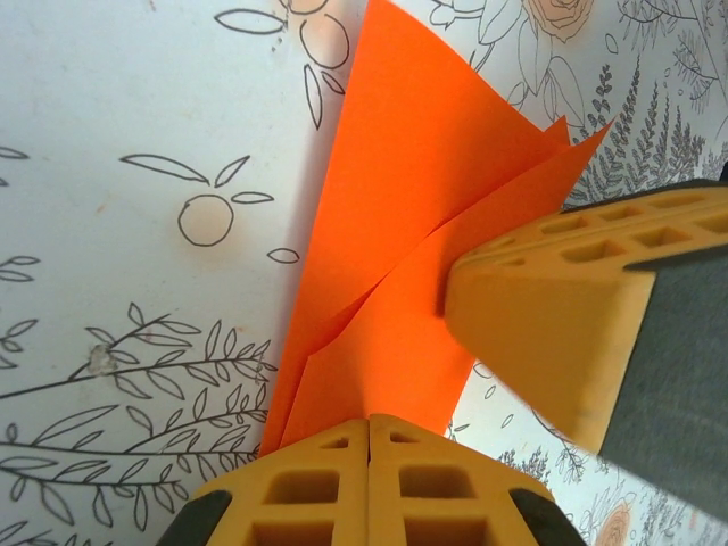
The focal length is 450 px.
Question: depth of point (524, 16)
Answer in a sentence.
Answer: The camera is 10.7cm from point (524, 16).

Question: Estimate how far from the lens point (698, 363) is. Answer in a sentence.
Answer: I'd say 7.2cm.

Question: Find the distance between point (211, 30) and the camera. Tell me briefly.
Answer: Looks like 6.4cm.

Question: In this image, which is closer: point (628, 123) or point (423, 218)? Answer in a sentence.
Answer: Point (423, 218) is the nearer one.

Question: how far is it point (524, 16) to point (211, 30)
Answer in a sentence.
Answer: The distance is about 8.0cm.

Question: Tell me the distance from the camera to point (174, 366). Tell me briefly.
Answer: Maybe 6.9cm.

Question: How far from point (421, 465) is point (423, 218)? Tell me briefly.
Answer: Around 4.8cm.

